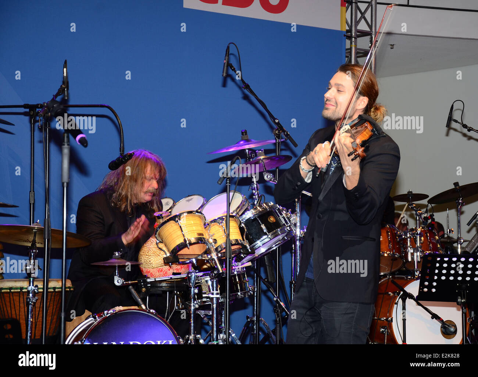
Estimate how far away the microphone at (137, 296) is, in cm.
339.5
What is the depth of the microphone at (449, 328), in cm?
476.2
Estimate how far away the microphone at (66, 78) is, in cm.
283.8
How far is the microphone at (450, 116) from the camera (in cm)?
697.3
